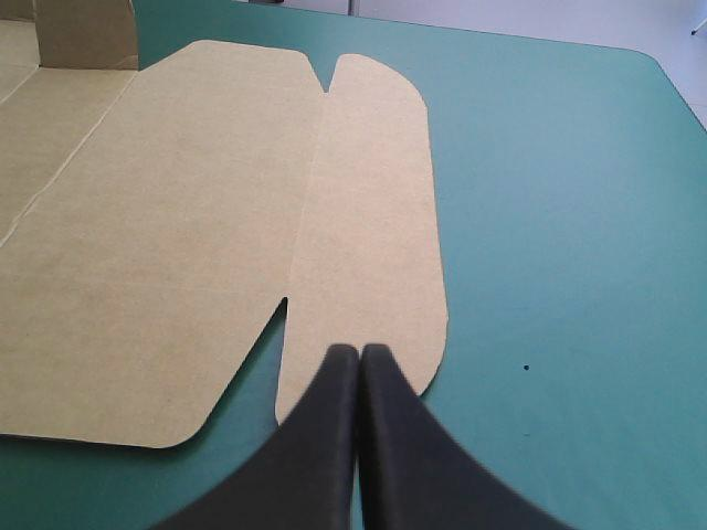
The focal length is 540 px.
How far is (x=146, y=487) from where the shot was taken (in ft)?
0.829

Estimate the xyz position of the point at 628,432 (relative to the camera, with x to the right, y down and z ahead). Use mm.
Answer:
(149, 105, 299)

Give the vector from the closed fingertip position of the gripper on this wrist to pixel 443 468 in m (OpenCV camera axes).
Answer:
(0.011, -0.001, -0.049)

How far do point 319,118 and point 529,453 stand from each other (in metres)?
0.334

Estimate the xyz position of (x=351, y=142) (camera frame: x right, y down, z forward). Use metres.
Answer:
(-0.001, -0.085, 0.480)

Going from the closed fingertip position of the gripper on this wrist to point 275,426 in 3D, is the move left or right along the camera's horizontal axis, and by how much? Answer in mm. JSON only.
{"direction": "left", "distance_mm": 41}

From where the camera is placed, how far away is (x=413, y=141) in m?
0.495

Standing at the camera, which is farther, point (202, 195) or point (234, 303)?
point (202, 195)

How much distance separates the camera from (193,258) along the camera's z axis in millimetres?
352

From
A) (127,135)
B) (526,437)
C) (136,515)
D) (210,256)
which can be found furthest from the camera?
(127,135)

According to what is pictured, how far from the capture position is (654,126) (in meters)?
0.566

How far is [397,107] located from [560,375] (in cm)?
31.3

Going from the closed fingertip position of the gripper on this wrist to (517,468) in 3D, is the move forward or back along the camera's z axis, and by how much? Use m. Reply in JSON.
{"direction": "forward", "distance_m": 0.155}

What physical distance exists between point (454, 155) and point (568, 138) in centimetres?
12.6

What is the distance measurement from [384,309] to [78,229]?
0.207 m

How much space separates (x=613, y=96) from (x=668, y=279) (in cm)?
29.2

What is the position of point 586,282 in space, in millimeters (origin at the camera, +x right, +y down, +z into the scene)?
(163, 30, 383)

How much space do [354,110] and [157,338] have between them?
30.2 centimetres

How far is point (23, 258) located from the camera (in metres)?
0.338

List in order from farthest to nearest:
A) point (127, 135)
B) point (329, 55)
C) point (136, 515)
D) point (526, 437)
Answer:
point (329, 55), point (127, 135), point (526, 437), point (136, 515)

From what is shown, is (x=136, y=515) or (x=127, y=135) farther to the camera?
(x=127, y=135)

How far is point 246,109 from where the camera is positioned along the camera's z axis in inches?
19.65

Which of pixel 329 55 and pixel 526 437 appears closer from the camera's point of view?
pixel 526 437

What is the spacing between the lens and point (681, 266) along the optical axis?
0.406m

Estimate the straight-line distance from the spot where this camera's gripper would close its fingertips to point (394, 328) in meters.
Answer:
0.212

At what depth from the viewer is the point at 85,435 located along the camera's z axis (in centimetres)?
26.4

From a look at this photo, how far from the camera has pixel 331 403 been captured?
0.299ft
